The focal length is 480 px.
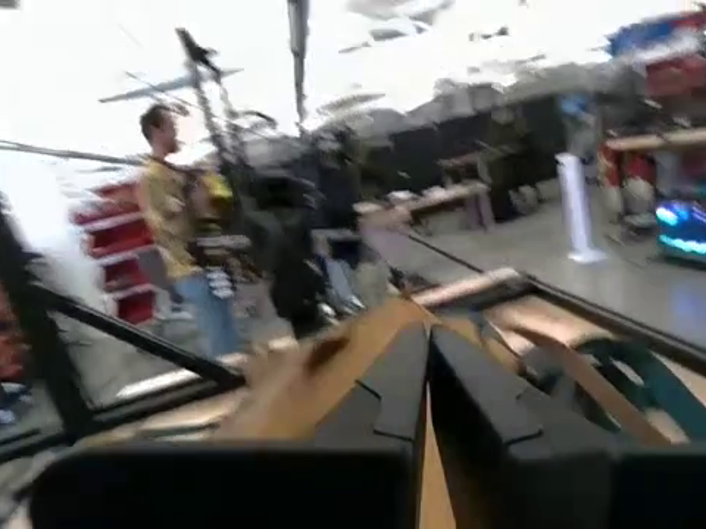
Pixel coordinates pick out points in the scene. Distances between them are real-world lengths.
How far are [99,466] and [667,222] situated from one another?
4.121m

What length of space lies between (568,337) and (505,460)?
584 mm

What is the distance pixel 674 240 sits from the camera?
11.123 ft

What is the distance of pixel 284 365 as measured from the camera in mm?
406

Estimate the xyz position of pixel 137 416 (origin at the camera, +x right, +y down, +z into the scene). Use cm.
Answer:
(-32.2, 22.8, 73.7)

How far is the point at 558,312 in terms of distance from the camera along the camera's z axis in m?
0.665

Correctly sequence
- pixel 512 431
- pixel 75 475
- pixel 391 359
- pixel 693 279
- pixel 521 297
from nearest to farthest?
pixel 75 475
pixel 512 431
pixel 391 359
pixel 521 297
pixel 693 279

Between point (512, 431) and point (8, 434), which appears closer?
point (512, 431)

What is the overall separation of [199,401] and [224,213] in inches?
12.77

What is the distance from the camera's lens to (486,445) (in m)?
0.065

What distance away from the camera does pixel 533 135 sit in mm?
4154

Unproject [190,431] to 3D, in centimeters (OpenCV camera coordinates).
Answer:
(-21.3, 22.0, 64.4)

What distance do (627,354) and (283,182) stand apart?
0.419m

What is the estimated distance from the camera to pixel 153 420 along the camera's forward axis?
2.330 feet

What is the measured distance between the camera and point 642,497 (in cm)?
3.4

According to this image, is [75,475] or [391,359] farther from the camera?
[391,359]

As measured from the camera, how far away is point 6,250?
66.6 centimetres

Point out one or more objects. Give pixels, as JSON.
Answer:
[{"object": "person", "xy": [180, 206]}]
